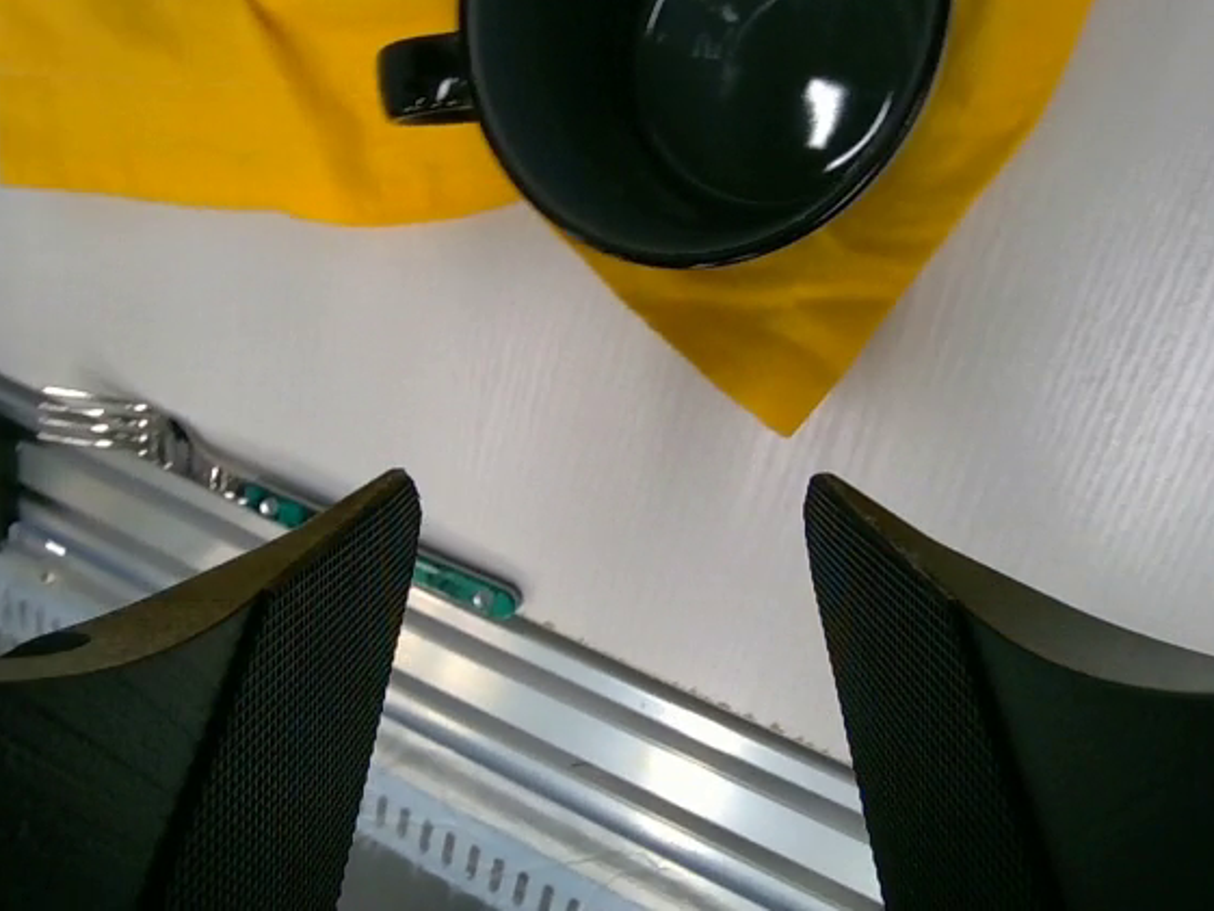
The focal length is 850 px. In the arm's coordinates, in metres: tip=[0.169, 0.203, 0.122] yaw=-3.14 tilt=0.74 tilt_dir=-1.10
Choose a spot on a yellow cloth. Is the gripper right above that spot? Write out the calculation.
Yellow cloth: pixel (208, 78)
Spot straight below the gripper: (742, 383)
Gap right in the image ~ -0.189 m
Gap up in the image ~ 0.088 m
Image right, in the arm's axes = (cos(yaw), sin(yaw)) = (cos(-3.14), sin(-3.14)) = (-1.000, -0.002)
Image up, in the arm's axes = (-sin(yaw), cos(yaw)) = (0.002, -1.000)
Move = gap right * image right + gap up * image up = -0.189 * (-1.000, -0.002) + 0.088 * (0.002, -1.000) = (0.189, -0.088) m
New position = tip + move = (0.169, 0.203) + (0.189, -0.088) = (0.358, 0.115) m
Distance to move = sqrt(0.189**2 + (-0.088)**2) = 0.208 m
Lined up (within 0.02 m)? 0.208 >= 0.02, so no
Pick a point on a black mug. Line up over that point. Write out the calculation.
Black mug: pixel (693, 57)
Spot straight below the gripper: (742, 383)
Gap right in the image ~ -0.015 m
Gap up in the image ~ 0.086 m
Image right, in the arm's axes = (cos(yaw), sin(yaw)) = (cos(-3.14), sin(-3.14)) = (-1.000, -0.002)
Image up, in the arm's axes = (-sin(yaw), cos(yaw)) = (0.002, -1.000)
Move = gap right * image right + gap up * image up = -0.015 * (-1.000, -0.002) + 0.086 * (0.002, -1.000) = (0.015, -0.086) m
New position = tip + move = (0.169, 0.203) + (0.015, -0.086) = (0.184, 0.117) m
Distance to move = sqrt(0.015**2 + (-0.086)**2) = 0.087 m
Lined up before the move (within 0.02 m)? 0.087 >= 0.02, so no
